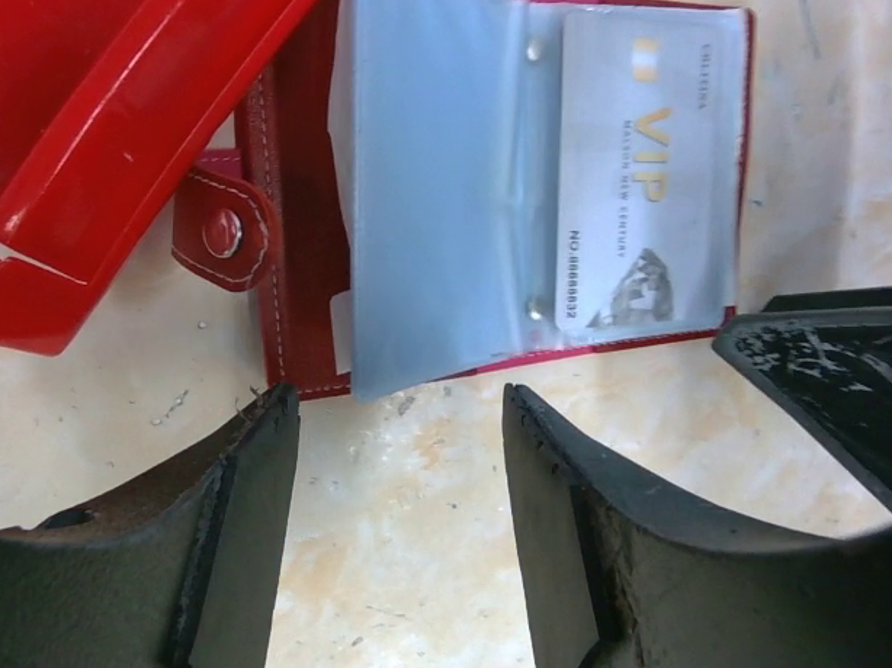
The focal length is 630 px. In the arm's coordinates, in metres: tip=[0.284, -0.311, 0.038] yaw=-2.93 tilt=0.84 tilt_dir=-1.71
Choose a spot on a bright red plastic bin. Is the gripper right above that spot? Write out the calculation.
Bright red plastic bin: at (6, 100)
Where the gripper would land: (399, 400)
Gap right in the picture ~ -0.082 m
Gap up in the picture ~ 0.067 m
Picture right, in the arm's axes = (cos(yaw), sin(yaw)) = (cos(-2.93), sin(-2.93)) = (-0.978, -0.210)
Picture up, in the arm's axes = (-sin(yaw), cos(yaw)) = (0.210, -0.978)
Move = gap right * picture right + gap up * picture up = -0.082 * (-0.978, -0.210) + 0.067 * (0.210, -0.978) = (0.094, -0.048) m
Goal = tip + move = (0.284, -0.311) + (0.094, -0.048) = (0.378, -0.359) m
Length of the move = sqrt(0.094**2 + (-0.048)**2) = 0.106 m
Lined up (within 0.02 m)? 0.106 >= 0.02, so no
